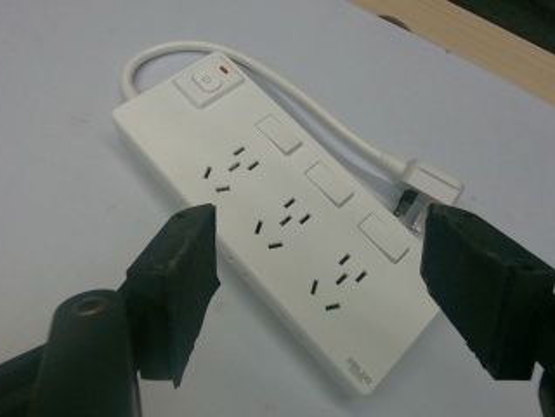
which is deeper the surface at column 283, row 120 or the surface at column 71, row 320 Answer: surface at column 283, row 120
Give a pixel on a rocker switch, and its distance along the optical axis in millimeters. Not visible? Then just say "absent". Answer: column 207, row 82, 240 mm
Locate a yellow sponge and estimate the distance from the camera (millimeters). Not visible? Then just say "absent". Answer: absent
